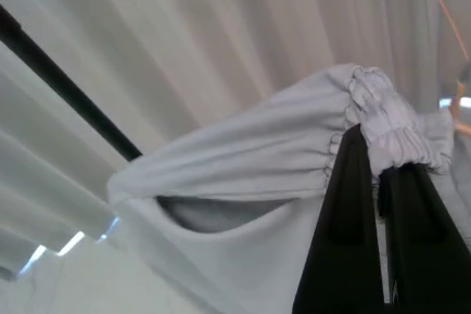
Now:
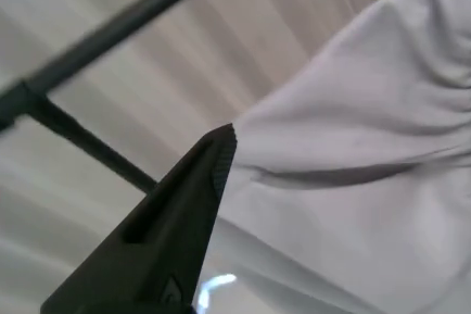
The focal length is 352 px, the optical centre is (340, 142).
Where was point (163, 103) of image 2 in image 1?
[155, 11]
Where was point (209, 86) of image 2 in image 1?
[210, 10]
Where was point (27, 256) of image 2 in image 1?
out of view
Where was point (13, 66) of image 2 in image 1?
out of view
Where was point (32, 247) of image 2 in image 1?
out of view
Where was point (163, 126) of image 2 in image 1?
[149, 34]
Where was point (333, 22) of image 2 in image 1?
out of view
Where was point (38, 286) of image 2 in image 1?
out of view
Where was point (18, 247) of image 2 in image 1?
out of view
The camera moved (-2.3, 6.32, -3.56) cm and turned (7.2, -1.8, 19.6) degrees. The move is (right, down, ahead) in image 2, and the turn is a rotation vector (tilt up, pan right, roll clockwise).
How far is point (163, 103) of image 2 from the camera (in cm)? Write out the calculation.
In image 1: (155, 11)
Lens distortion: small
Without the rotation = (155, 11) rotated by (-7.2, 1.8, -19.6) degrees = (149, 124)
Disparity in y = 124 - 103 = 21 px
Pixels from centre = 124 - 142 = -18 px
Depth = (focal length × move down - pixels from centre × move ahead) / disparity = (352 × 6.32 - (-18) × (-3.56)) / 21 = (2224.64 - 64.08) / 21 = 2160.56 / 21 = 102.9 cm
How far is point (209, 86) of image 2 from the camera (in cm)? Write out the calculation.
In image 1: (210, 10)
Lens distortion: small
Without the rotation = (210, 10) rotated by (-7.2, 1.8, -19.6) degrees = (198, 105)
Disparity in y = 105 - 86 = 19 px
Pixels from centre = 105 - 142 = -37 px
Depth = (focal length × move down - pixels from centre × move ahead) / disparity = (352 × 6.32 - (-37) × (-3.56)) / 19 = (2224.64 - 131.72) / 19 = 2092.92 / 19 = 110.2 cm
